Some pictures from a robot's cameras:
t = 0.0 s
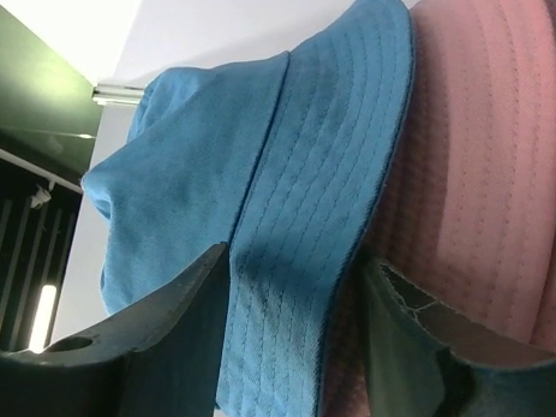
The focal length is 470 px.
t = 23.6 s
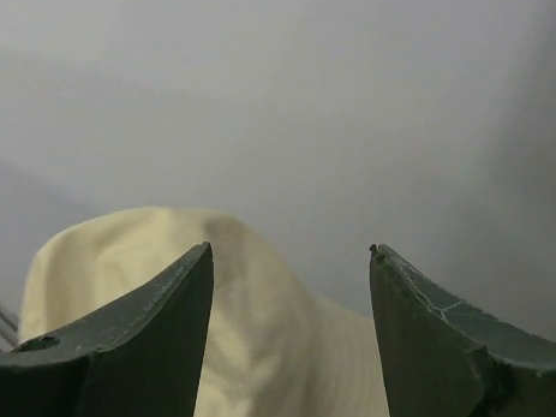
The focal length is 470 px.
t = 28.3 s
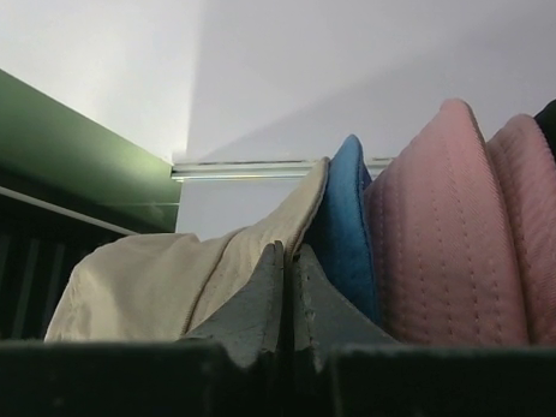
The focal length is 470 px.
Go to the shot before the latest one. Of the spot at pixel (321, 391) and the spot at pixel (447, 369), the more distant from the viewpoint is the spot at pixel (321, 391).
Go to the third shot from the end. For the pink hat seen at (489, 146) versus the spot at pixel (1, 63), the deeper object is the spot at pixel (1, 63).
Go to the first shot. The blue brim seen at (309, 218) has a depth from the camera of 14.0 centimetres.
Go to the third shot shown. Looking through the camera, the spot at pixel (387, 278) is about 13.6 centimetres away.
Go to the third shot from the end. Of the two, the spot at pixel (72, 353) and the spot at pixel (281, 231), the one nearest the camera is the spot at pixel (72, 353).
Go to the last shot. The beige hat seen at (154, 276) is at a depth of 20.0 centimetres.
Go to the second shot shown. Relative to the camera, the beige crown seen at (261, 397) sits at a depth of 20.9 centimetres.
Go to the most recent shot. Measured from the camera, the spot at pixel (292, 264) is 12.5 centimetres away.
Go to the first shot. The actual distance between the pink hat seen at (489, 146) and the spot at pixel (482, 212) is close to 2.0 centimetres.
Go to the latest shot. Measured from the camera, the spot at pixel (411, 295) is 13.0 centimetres away.
